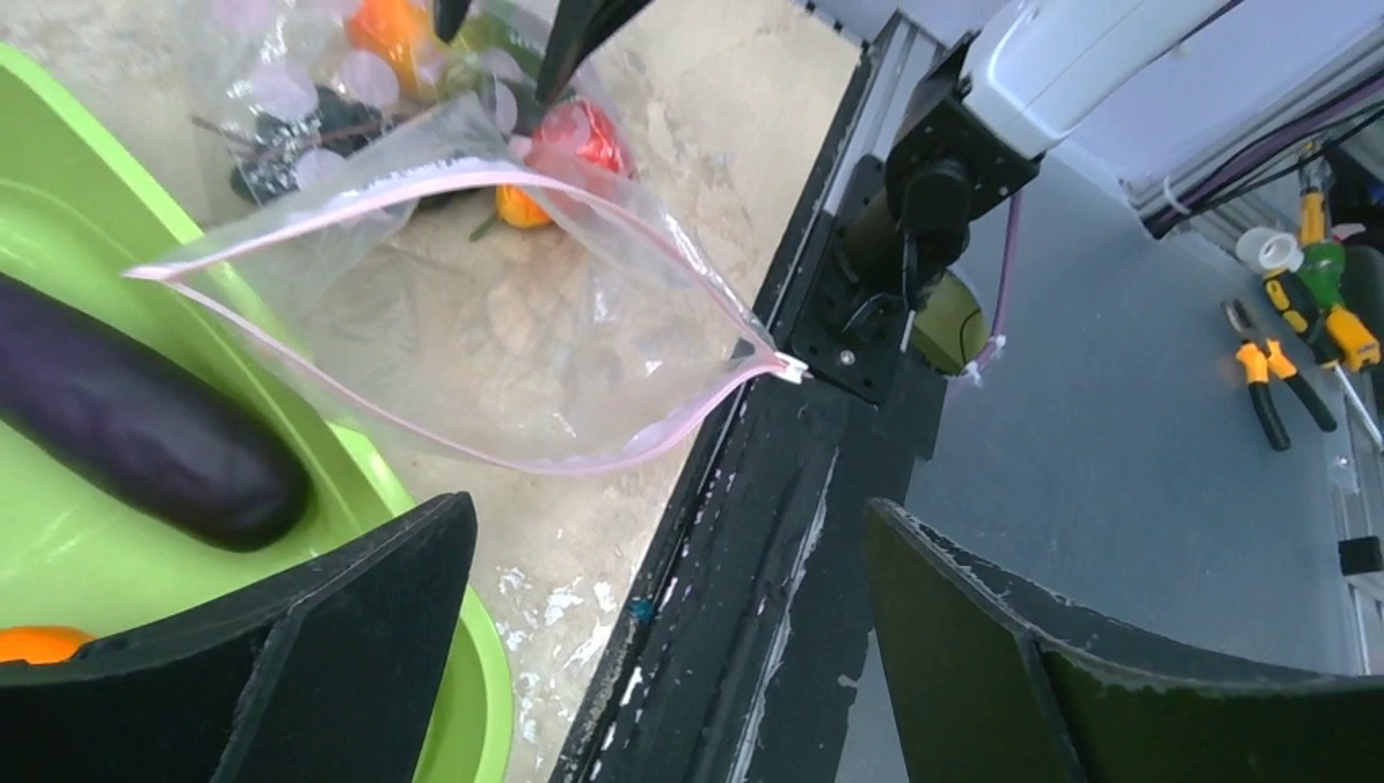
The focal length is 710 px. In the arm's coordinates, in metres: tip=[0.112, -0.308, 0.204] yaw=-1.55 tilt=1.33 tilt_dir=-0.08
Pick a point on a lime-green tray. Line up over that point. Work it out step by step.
Lime-green tray: at (103, 570)
Going straight down, the gripper lands at: (521, 636)
Gap right in the image ≈ -0.158 m
Gap up in the image ≈ 0.013 m
Image right, in the arm's axes = (cos(yaw), sin(yaw)) = (cos(-1.55), sin(-1.55)) = (0.021, -1.000)
Image up, in the arm's axes = (-sin(yaw), cos(yaw)) = (1.000, 0.021)
Move = gap right × image right + gap up × image up = -0.158 × (0.021, -1.000) + 0.013 × (1.000, 0.021) = (0.010, 0.158) m
New position = tip + move = (0.112, -0.308) + (0.010, 0.158) = (0.122, -0.150) m
Length of the move = √(0.010² + 0.158²) = 0.158 m
Lined up before moving (within 0.02 m)? 0.158 ≥ 0.02, so no
